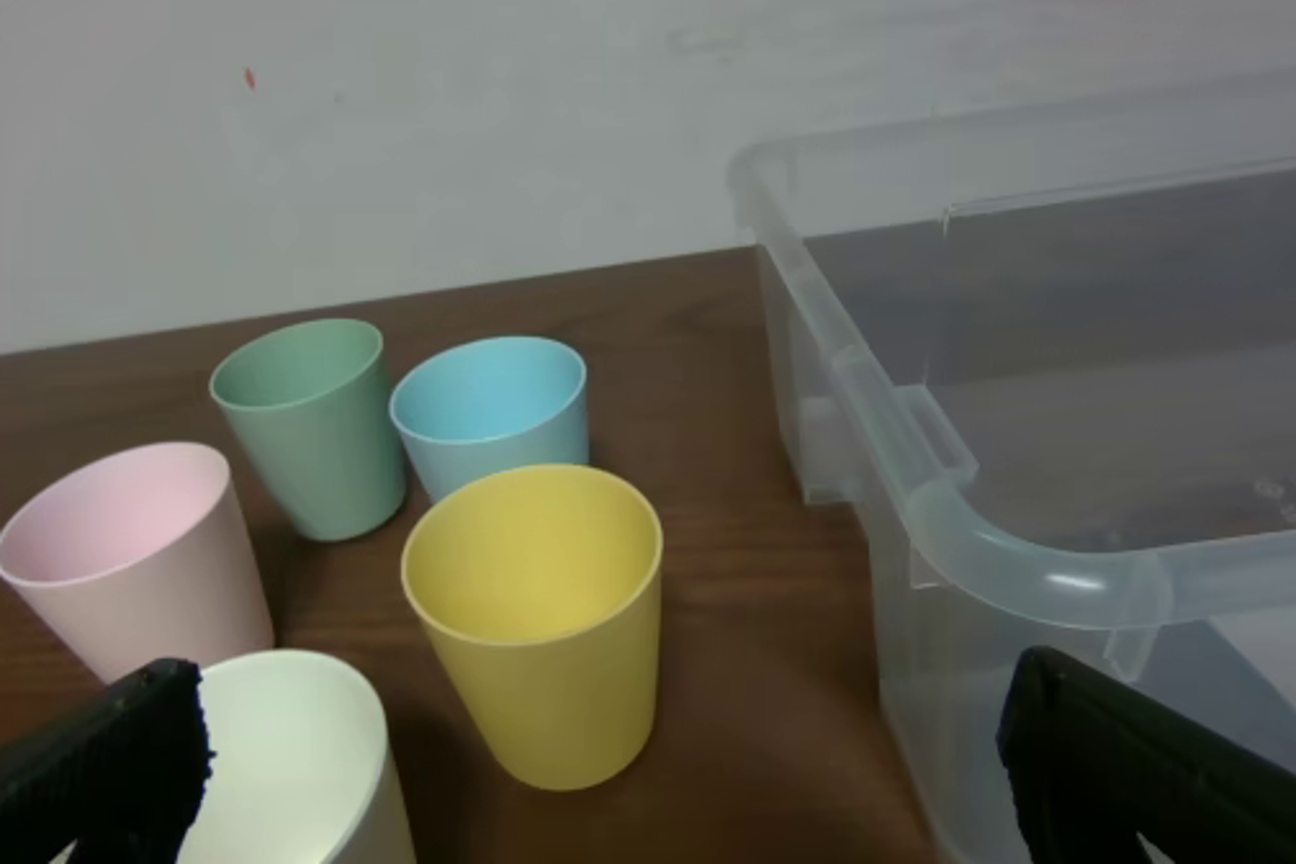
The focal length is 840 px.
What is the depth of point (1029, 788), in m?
0.078
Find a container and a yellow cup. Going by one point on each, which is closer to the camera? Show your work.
Container: pixel (1081, 281), depth ≈ 39.6 cm
Yellow cup: pixel (533, 554), depth ≈ 28.5 cm
Compare the depths: 28.5 < 39.6
Closer: yellow cup
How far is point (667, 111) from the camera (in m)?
0.543
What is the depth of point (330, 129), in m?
0.545
